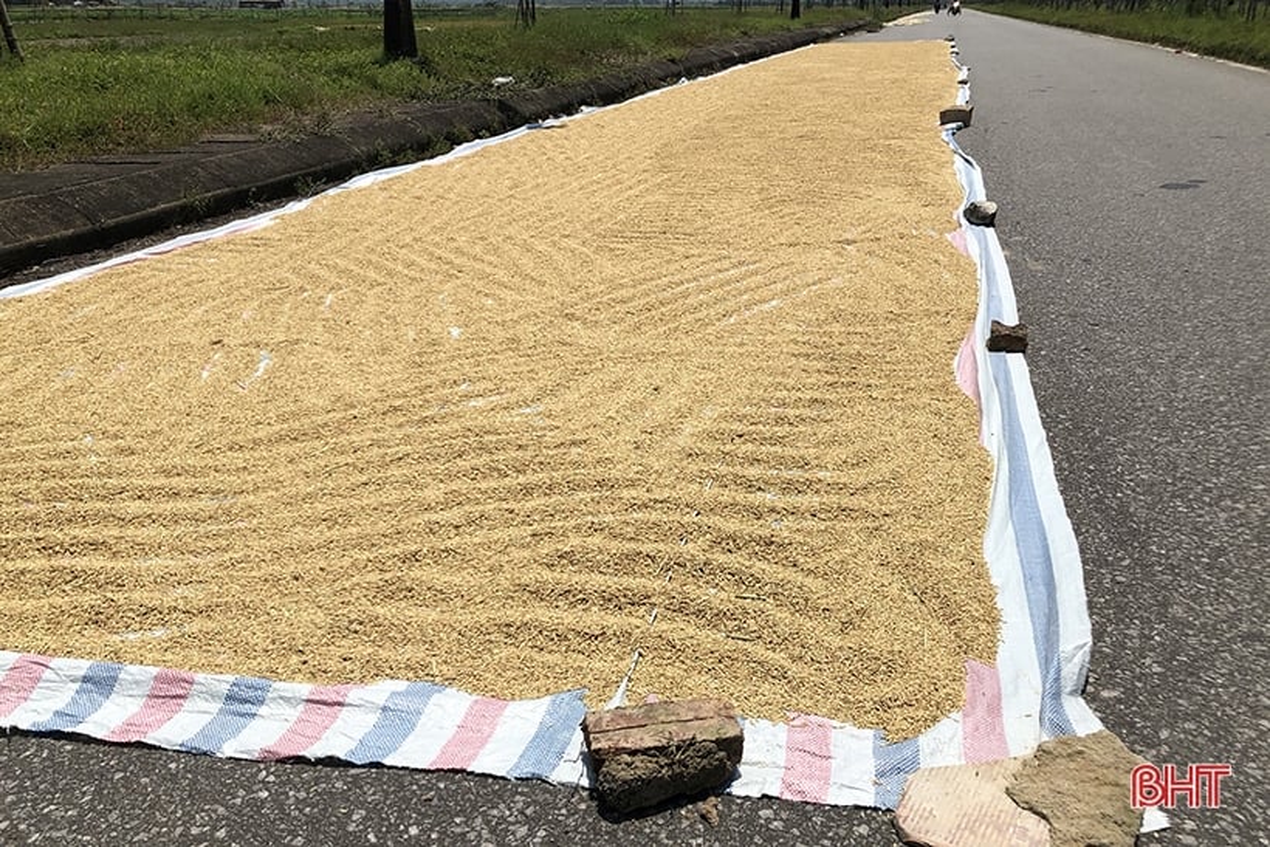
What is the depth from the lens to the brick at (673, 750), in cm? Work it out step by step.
Edge pixels: (587, 756), (742, 756)
Real size parallel to the image plane ≈ 27.8 cm
Size in the image = 742 − 587 = 155 px
Focal length ≈ 860 px
Distance from the camera = focal length × real size ÷ size in the image = 860 × 27.8 ÷ 155 = 154.2 cm
